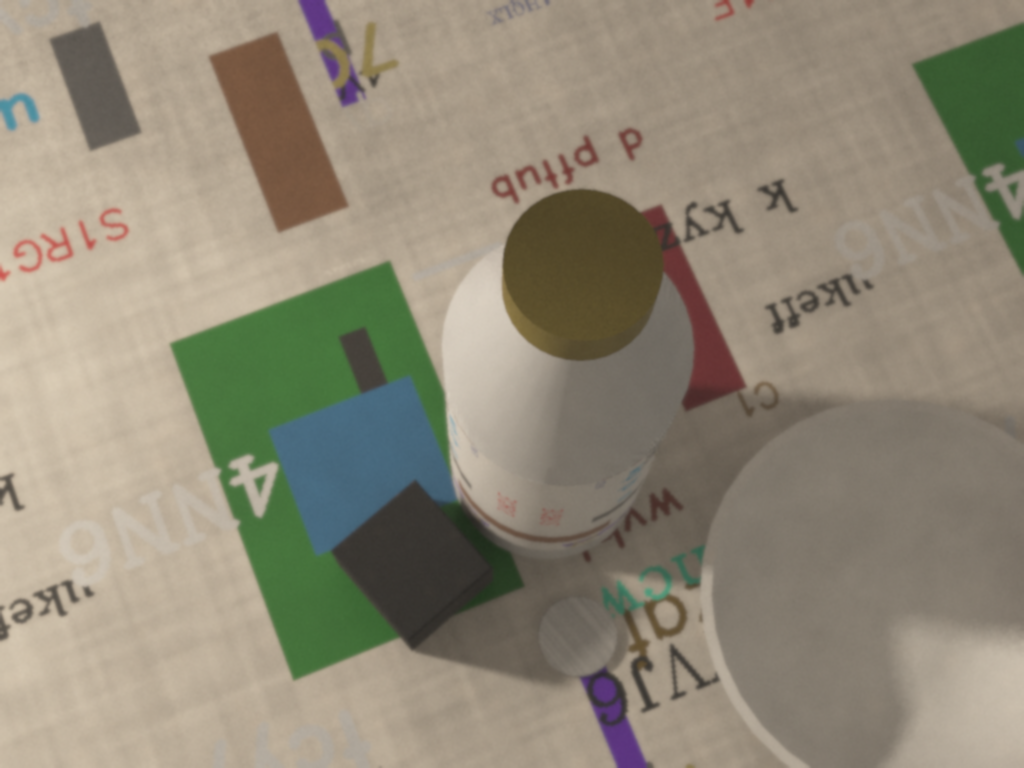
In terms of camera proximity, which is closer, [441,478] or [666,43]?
[441,478]

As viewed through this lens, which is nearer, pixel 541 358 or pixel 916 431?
pixel 541 358

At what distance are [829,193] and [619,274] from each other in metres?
0.21

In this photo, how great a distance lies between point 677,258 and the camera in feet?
1.53

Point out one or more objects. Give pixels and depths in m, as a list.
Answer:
- block [413,564]: 0.415 m
- bottle [563,373]: 0.304 m

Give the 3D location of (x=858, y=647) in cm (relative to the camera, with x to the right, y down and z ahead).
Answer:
(9.7, 7.4, 43.3)

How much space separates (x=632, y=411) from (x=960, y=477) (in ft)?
0.51

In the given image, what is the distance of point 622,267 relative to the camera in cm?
28.6

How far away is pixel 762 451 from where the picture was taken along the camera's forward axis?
41.9cm

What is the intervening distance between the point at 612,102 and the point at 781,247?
0.07m

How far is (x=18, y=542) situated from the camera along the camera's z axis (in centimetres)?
44.0

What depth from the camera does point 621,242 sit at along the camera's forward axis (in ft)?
0.94

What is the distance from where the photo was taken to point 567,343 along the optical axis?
0.934 ft

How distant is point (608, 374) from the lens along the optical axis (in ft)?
1.00

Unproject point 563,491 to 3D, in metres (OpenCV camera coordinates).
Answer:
(0.012, 0.024, 0.350)

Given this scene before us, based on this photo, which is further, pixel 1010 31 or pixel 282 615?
pixel 1010 31

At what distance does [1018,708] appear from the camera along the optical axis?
1.370ft
